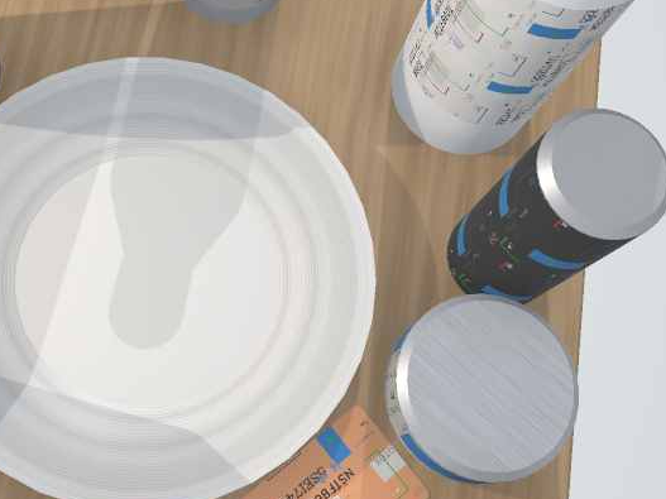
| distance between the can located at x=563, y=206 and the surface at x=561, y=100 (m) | 0.18 |
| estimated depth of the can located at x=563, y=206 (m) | 0.35 |
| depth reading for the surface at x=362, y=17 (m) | 0.51 |
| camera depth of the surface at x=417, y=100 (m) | 0.47 |
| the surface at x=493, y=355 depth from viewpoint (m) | 0.44 |
